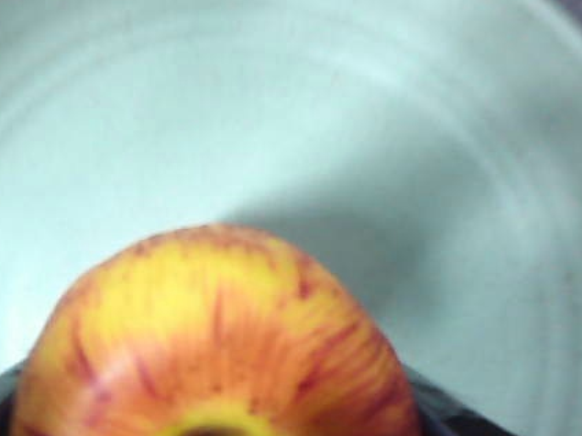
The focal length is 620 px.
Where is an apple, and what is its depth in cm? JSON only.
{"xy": [213, 390], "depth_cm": 8.3}
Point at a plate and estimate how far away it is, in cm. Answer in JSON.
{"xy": [173, 102], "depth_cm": 15.1}
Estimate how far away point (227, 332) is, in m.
0.083
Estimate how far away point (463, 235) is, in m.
0.148
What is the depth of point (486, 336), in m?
0.146
